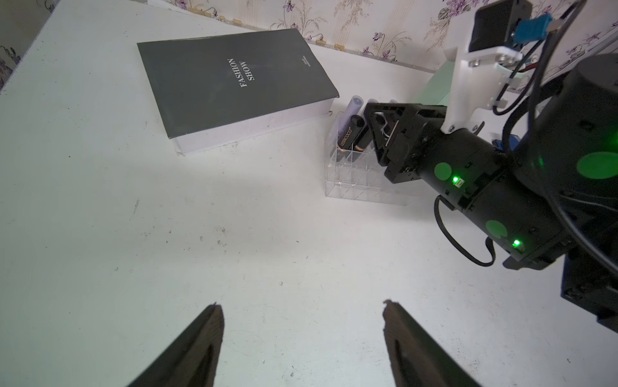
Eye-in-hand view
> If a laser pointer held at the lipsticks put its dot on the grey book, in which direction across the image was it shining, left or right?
left
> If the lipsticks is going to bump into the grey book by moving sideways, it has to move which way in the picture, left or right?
left
